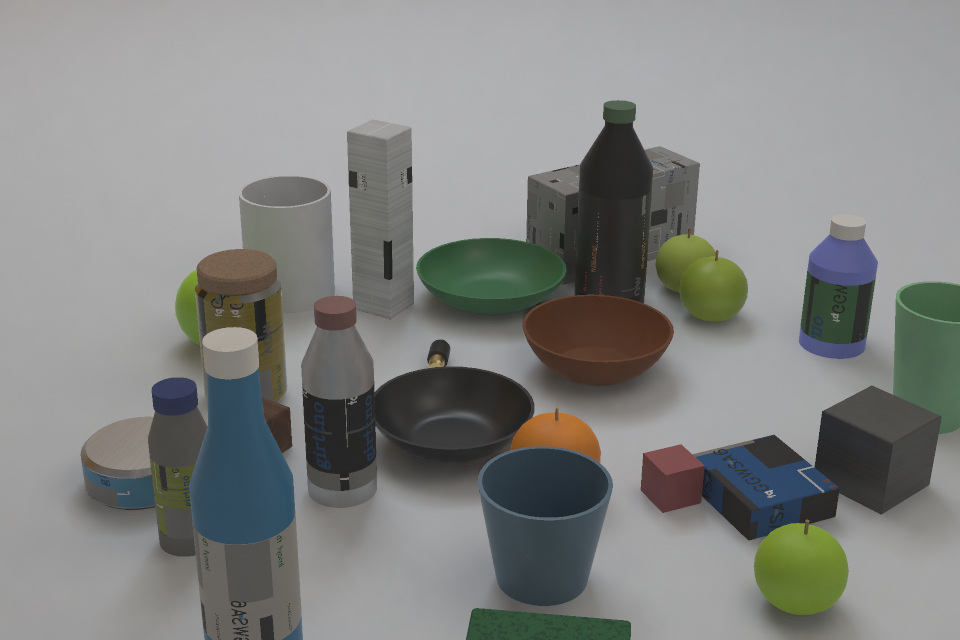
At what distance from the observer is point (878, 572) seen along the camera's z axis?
3.131ft

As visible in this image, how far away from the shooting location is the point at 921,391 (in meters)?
1.107

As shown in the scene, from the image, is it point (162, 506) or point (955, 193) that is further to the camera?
point (955, 193)

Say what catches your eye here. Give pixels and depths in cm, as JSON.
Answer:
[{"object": "cube", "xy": [672, 478], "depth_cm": 100.7}, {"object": "plug", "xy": [438, 354], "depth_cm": 120.9}]

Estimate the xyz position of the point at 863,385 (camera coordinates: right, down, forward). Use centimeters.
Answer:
(33.4, 5.7, 119.6)

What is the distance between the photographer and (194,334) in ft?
3.989

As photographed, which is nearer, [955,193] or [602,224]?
[602,224]

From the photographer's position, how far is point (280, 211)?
4.163 ft

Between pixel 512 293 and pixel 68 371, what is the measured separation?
1.395 ft

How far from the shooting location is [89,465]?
1.010m

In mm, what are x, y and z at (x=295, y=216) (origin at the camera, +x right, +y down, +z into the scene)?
(-171, -96, 1274)

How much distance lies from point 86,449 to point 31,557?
0.315 feet

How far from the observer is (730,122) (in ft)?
6.083

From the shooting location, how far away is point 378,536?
988mm

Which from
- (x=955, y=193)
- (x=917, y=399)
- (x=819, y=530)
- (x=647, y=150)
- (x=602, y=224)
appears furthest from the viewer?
(x=955, y=193)

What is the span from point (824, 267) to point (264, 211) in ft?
1.674

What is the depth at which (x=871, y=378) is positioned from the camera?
1208 millimetres

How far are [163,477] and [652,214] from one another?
2.141ft
